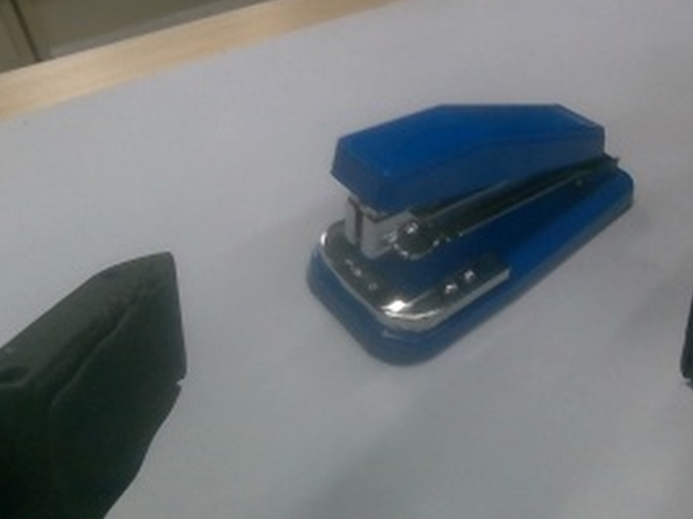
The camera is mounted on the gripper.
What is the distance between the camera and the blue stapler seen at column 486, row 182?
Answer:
17.8 centimetres
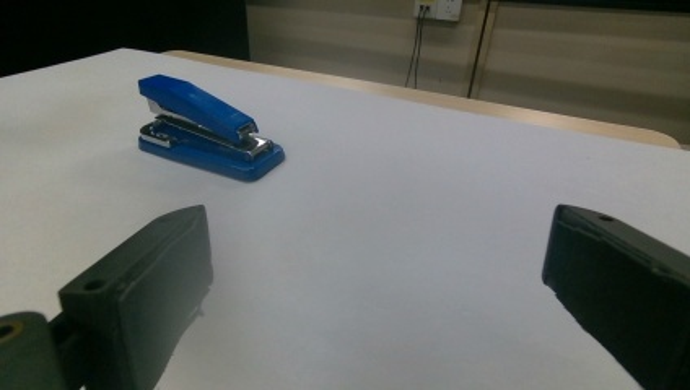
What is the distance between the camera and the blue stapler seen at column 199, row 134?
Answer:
28.9 centimetres
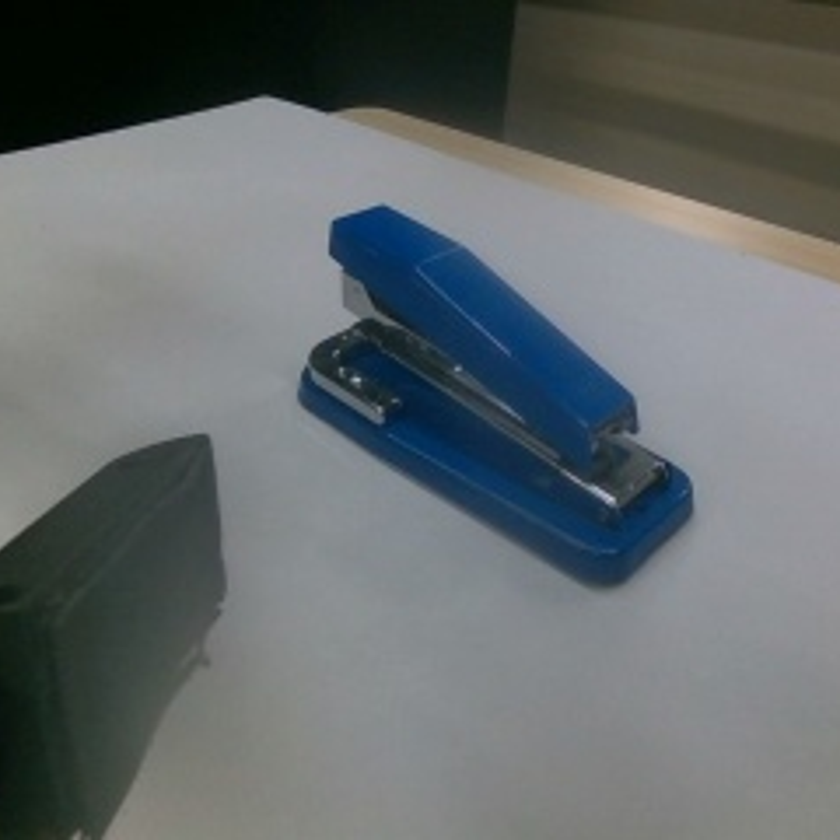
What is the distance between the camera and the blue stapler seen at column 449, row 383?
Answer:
23.0 centimetres
